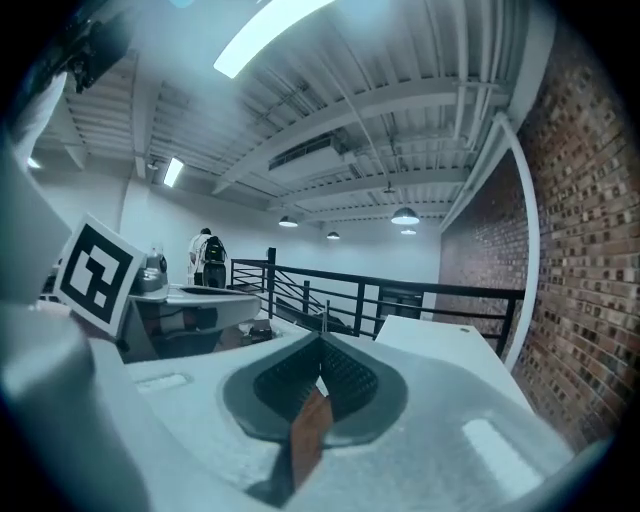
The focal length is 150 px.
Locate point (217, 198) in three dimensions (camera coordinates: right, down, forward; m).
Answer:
(-2.876, -1.613, 3.557)

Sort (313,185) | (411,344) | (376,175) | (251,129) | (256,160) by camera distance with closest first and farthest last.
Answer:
(411,344) → (251,129) → (256,160) → (376,175) → (313,185)

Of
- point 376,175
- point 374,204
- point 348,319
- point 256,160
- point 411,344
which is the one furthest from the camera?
point 348,319

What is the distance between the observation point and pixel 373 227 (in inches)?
246.29

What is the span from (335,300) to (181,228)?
608.9 centimetres

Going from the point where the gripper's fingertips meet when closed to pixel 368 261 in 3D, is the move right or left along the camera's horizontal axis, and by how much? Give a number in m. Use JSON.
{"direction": "right", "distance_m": 2.054}

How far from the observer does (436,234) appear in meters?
5.09

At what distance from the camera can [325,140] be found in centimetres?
186.6

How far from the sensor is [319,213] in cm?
603.1

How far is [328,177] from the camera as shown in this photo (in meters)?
3.28

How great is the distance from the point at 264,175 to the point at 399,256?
219.06 inches

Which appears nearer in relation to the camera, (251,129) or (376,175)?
(251,129)

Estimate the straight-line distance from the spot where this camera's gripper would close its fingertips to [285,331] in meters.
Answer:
2.17

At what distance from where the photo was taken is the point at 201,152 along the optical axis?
6.784 ft

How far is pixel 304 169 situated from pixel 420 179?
2236 millimetres

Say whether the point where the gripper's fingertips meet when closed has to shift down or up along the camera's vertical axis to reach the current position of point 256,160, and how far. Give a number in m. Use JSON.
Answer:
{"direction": "up", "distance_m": 1.648}

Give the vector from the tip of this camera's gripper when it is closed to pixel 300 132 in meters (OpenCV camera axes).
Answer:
(-0.256, -1.624, 1.479)

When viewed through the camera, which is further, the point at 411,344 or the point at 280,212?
the point at 280,212

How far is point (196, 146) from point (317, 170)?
2287 millimetres

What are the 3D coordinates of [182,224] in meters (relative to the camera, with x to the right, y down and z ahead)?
(-3.424, -0.793, 2.910)

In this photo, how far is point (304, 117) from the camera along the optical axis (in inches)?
62.72

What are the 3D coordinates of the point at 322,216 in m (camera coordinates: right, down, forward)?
(0.049, -1.611, 5.937)

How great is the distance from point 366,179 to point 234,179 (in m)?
2.86

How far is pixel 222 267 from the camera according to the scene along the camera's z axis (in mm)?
1786

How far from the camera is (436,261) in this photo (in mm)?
5106

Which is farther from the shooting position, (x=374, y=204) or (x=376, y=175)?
(x=374, y=204)

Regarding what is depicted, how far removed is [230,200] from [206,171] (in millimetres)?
1147
